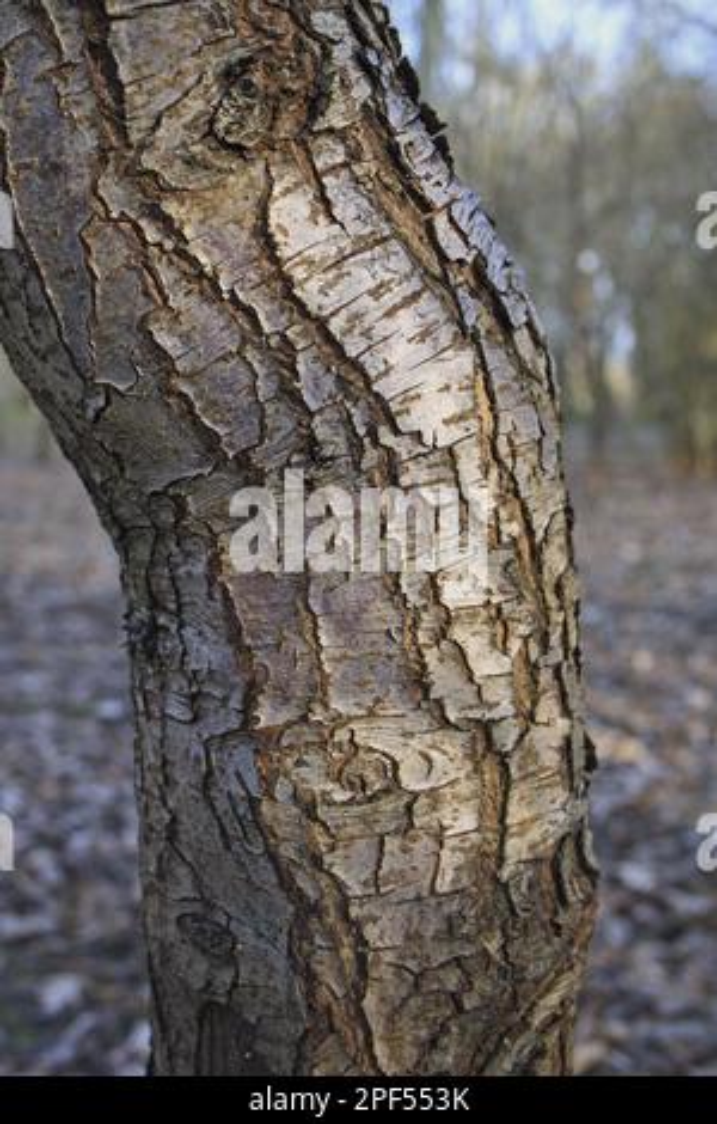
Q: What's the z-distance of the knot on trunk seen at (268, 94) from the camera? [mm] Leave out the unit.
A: 789
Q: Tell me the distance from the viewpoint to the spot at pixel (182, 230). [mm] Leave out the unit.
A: 796
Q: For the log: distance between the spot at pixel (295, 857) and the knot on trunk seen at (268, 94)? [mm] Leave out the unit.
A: 380
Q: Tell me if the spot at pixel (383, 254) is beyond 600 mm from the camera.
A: Yes
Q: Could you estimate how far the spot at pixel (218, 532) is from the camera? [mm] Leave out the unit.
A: 851
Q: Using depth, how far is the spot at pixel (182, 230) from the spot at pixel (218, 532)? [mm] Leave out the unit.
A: 149
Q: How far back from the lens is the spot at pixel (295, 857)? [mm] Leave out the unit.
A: 892
